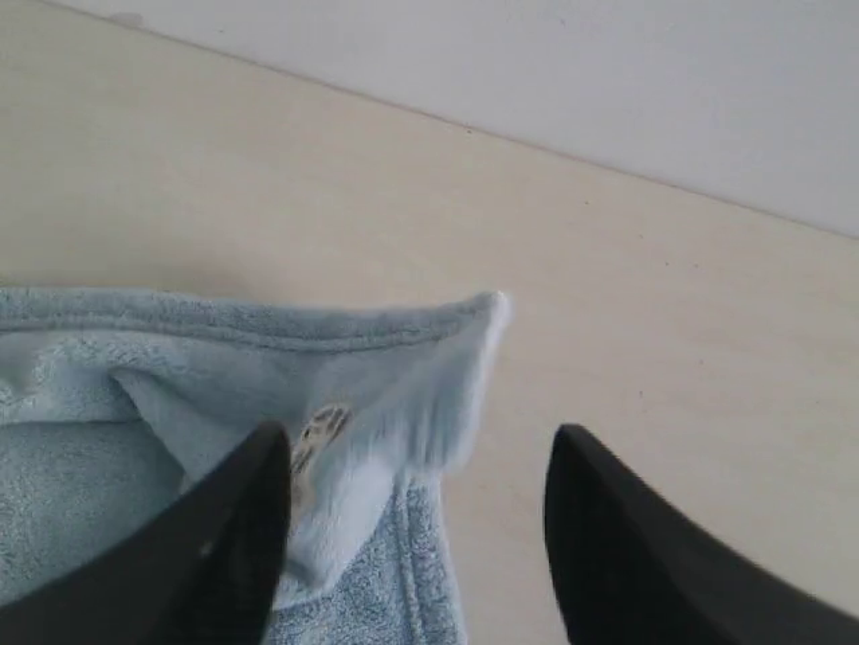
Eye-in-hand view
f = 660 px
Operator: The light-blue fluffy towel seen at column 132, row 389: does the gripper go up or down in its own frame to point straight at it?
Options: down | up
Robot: down
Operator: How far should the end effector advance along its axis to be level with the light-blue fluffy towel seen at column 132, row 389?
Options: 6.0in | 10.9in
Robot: 6.0in
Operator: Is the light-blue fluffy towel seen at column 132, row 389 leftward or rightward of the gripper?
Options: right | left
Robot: left
